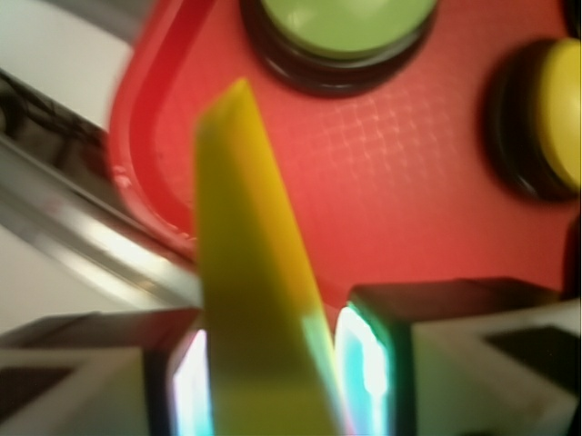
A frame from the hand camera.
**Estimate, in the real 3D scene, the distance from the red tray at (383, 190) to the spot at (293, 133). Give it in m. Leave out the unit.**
0.053

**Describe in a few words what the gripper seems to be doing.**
Holding an object over a tray

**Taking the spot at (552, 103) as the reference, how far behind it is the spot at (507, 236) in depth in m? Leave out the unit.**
0.046

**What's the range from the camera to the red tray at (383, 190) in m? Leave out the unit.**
0.149

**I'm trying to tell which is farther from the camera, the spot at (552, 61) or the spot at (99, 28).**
spot at (99, 28)

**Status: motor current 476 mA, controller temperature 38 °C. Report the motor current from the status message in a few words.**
476 mA

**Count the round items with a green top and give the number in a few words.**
Just one

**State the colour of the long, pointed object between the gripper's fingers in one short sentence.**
The object is yellow.

